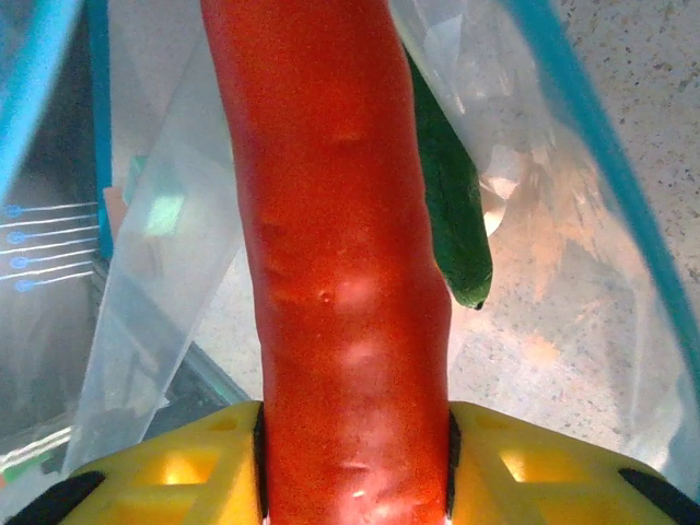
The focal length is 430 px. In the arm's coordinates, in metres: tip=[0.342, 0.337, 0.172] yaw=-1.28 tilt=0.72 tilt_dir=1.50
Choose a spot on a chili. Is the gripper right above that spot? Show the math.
Chili: pixel (339, 273)
Where the gripper would land: (358, 425)
Gap right in the picture ≈ 0.009 m (measured in the arm's xy plane; from this camera angle, the point appears left of the landing spot)
Gap up in the picture ≈ 0.038 m
Picture right, in the arm's axes = (cos(yaw), sin(yaw)) = (cos(-1.28), sin(-1.28)) = (0.287, -0.958)
Picture up, in the arm's axes = (-sin(yaw), cos(yaw)) = (0.958, 0.287)
Move = gap right × picture right + gap up × picture up = 0.009 × (0.287, -0.958) + 0.038 × (0.958, 0.287) = (0.039, 0.002) m
New position = tip + move = (0.342, 0.337) + (0.039, 0.002) = (0.381, 0.339) m
Length of the move = √(0.039² + 0.002²) = 0.039 m
Lined up (within 0.02 m)? 0.039 ≥ 0.02, so no
